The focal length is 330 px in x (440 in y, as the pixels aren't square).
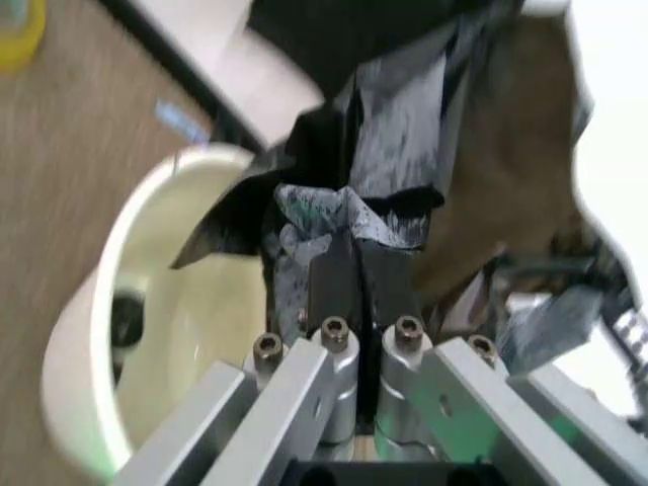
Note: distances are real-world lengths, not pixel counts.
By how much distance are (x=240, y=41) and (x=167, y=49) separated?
127 mm

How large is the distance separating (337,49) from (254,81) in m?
0.166

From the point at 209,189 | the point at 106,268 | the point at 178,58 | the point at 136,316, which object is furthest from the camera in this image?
the point at 178,58

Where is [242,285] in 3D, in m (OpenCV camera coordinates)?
(-0.110, 0.040, 0.447)

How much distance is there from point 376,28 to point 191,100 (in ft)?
1.117

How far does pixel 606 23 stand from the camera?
1.522ft

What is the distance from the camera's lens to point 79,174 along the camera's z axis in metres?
0.429

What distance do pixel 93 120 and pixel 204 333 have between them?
274 mm

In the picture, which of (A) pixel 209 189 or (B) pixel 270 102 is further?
(B) pixel 270 102

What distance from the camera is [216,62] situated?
0.558 m

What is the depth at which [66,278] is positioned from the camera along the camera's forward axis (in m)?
0.392

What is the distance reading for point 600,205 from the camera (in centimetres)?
69.8

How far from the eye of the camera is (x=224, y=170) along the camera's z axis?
31.5cm

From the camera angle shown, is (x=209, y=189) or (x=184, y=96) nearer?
(x=209, y=189)

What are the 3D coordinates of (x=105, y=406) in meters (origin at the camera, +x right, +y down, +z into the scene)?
(-0.131, 0.072, 0.196)

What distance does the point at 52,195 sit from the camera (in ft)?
1.316

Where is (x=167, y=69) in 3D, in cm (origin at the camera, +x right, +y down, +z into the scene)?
(-27.1, -22.9, 56.8)

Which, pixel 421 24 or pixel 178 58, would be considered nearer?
pixel 421 24

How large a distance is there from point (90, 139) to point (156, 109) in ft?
0.369

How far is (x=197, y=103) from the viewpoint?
60.2cm

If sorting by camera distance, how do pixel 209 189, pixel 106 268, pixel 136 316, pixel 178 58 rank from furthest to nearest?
pixel 178 58 > pixel 136 316 > pixel 209 189 > pixel 106 268

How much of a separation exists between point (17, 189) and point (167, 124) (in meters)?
0.217

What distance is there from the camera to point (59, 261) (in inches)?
15.36
